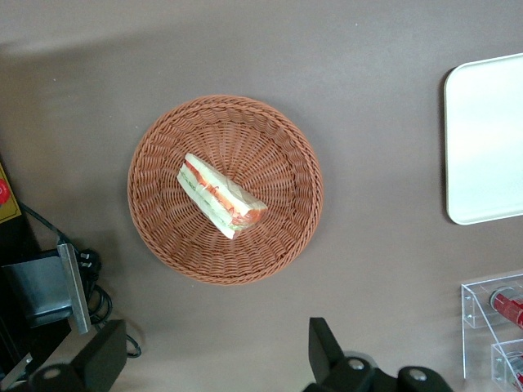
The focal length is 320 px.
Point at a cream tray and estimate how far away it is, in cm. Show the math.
Position in the image: (490, 139)
Edge pixels: (483, 60), (483, 221)
Apparent span = 221 - 60 = 161 px
True span ≈ 26.5 cm
Distance = focal length × true span / apparent span = 320 × 26.5 / 161 = 52.7 cm
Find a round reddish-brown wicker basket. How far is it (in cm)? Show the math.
Position in the image: (163, 229)
Edge pixels: (139, 233), (310, 147)
Apparent span = √((310 - 139)² + (233 - 147)²) = 191 px
True span ≈ 29.1 cm
Distance = focal length × true span / apparent span = 320 × 29.1 / 191 = 48.8 cm
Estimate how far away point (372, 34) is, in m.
0.476
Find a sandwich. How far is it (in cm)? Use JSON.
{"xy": [221, 196], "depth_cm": 42.6}
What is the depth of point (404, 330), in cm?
60.7
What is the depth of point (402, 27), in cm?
47.4
